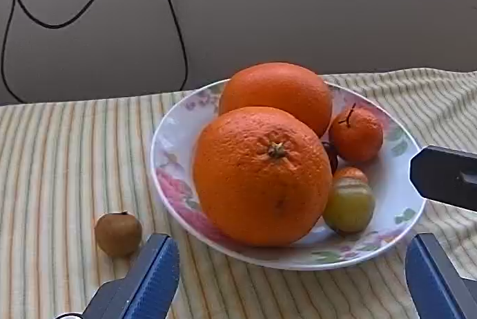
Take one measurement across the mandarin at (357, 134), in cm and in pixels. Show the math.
True span ≈ 3.7 cm
Edges: (330, 126), (382, 142)
Span in pixels = sqrt((382 - 330)^2 + (142 - 126)^2) = 54 px
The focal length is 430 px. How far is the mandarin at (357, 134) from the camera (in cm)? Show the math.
Depth = focal length * true span / span in pixels = 430 * 3.7 / 54 = 29.5 cm
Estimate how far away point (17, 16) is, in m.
0.418
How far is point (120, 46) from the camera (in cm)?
49.8
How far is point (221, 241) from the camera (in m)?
0.207
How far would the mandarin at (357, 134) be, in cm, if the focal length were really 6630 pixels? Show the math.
Depth = focal length * true span / span in pixels = 6630 * 3.7 / 54 = 454.3 cm
